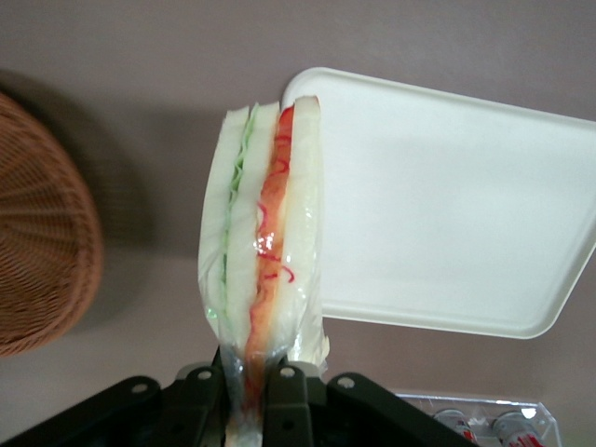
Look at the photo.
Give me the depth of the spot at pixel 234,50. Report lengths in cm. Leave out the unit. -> 32.6
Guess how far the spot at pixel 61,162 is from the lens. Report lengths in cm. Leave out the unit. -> 30.3
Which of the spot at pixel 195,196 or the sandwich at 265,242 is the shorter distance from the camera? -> sandwich at 265,242
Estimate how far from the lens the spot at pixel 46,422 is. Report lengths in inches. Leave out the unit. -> 3.7
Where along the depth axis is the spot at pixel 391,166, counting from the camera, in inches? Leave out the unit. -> 14.7
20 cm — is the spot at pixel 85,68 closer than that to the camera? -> No.
